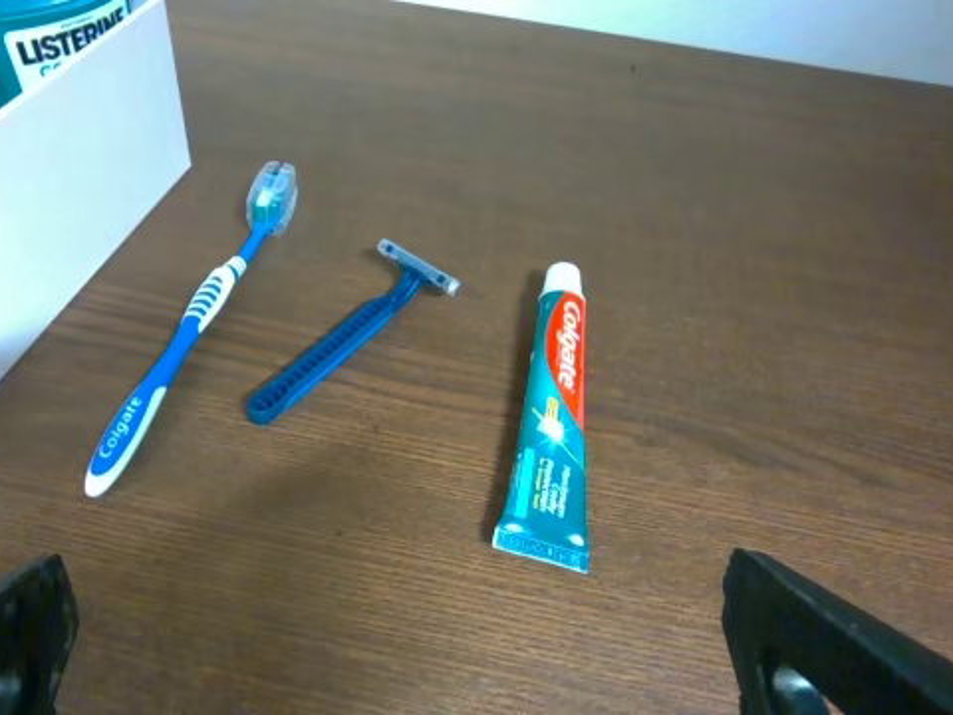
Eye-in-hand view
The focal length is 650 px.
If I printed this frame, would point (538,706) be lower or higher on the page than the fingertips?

Lower

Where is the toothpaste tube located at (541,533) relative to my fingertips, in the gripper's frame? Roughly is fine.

Right by 56 mm, down by 82 mm, forward by 111 mm

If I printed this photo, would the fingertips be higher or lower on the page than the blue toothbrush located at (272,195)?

Lower

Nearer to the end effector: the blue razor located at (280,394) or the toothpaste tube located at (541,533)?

The toothpaste tube

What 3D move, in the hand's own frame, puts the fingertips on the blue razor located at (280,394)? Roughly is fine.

Left by 43 mm, down by 54 mm, forward by 163 mm

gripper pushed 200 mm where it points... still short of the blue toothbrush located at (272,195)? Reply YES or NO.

YES

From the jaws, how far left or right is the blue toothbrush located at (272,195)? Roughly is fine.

Left by 58 mm

